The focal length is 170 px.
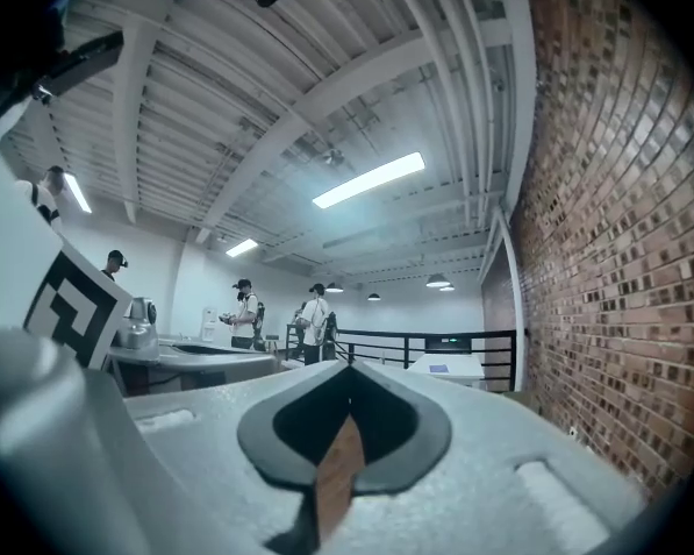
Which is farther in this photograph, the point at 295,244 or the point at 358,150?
the point at 295,244

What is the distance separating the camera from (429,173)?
2.01 meters

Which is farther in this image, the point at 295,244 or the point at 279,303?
the point at 279,303

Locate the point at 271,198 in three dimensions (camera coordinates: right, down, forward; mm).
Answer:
(-1250, -1297, 2625)

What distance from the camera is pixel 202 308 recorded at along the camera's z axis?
137.21 inches

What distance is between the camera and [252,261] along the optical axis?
184.12 inches

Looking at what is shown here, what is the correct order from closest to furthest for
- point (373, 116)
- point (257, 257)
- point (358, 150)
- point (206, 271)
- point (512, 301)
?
point (373, 116), point (358, 150), point (512, 301), point (206, 271), point (257, 257)

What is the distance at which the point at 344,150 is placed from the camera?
1.76 metres

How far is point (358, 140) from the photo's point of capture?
1.61m

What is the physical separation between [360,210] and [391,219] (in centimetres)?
62.1

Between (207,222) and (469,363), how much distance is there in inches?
168.13

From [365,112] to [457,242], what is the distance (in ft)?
11.20

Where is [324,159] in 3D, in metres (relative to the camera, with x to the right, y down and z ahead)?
(-0.194, -1.005, 1.331)

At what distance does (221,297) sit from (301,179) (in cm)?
354.8

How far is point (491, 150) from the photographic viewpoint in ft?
3.64

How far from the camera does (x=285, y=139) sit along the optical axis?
4.196 feet

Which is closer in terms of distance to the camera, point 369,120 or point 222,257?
point 369,120

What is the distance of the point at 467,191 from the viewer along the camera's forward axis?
1683 millimetres

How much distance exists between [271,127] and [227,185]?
43.44 inches

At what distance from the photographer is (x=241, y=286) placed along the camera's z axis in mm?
2366

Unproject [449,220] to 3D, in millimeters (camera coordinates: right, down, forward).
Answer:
(1810, -1007, 2757)

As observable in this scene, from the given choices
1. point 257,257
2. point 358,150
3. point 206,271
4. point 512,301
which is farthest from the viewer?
point 257,257

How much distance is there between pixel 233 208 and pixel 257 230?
917 mm
